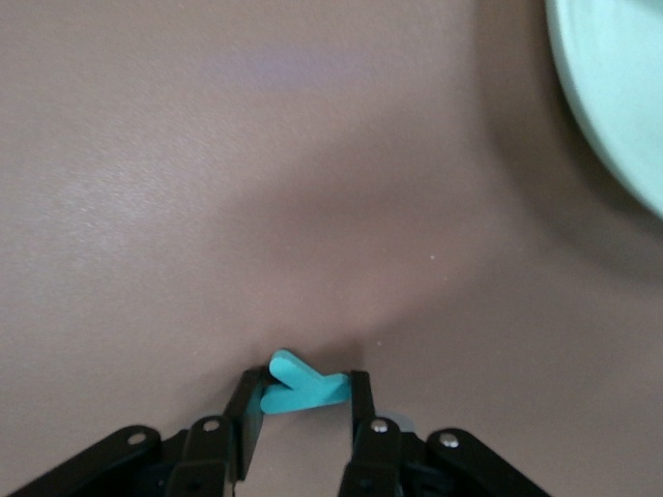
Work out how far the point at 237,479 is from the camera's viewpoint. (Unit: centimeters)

The point at 237,479 appears at a camera distance of 12.6 cm.

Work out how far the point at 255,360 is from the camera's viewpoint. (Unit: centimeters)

The point at 255,360 appears at a camera distance of 15.8 cm.

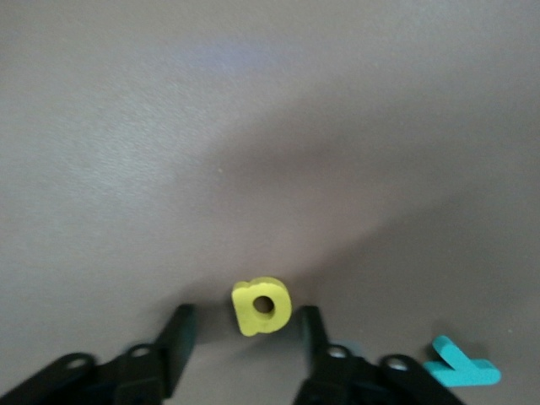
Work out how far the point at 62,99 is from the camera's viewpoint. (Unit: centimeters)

The point at 62,99 appears at a camera distance of 13.9 cm.

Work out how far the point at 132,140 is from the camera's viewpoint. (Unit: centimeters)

The point at 132,140 appears at a camera distance of 14.1 cm.

